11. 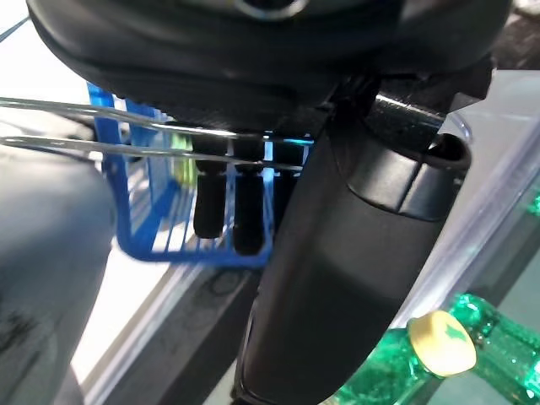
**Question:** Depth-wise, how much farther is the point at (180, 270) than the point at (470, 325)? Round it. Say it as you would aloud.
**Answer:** Thirty-seven centimetres

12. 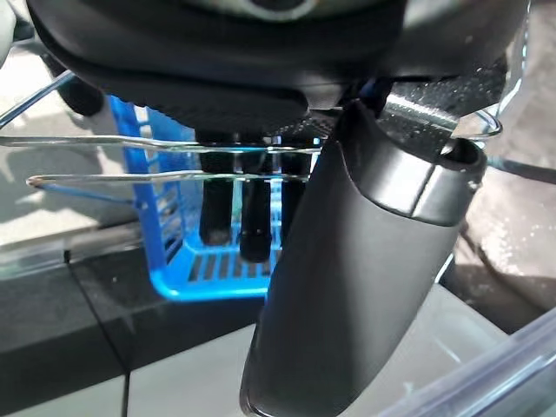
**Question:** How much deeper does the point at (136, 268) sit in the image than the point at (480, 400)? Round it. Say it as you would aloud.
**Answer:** Twenty-eight centimetres

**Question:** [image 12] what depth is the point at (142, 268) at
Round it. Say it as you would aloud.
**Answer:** Fifty-seven centimetres

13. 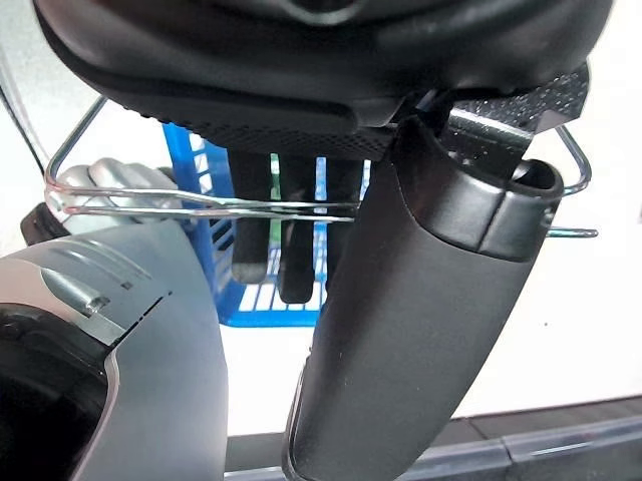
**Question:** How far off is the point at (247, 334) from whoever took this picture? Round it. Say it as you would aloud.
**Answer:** Sixty-eight centimetres

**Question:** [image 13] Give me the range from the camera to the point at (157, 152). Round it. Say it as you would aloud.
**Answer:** Fifty-nine centimetres

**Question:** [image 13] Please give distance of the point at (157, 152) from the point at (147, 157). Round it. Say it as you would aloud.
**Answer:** Two centimetres

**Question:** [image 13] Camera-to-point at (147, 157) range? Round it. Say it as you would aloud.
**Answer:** Fifty-nine centimetres

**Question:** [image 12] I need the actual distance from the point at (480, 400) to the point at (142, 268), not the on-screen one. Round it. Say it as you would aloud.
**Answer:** Fifty-seven centimetres

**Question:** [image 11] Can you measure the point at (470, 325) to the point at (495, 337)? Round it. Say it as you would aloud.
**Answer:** Three centimetres

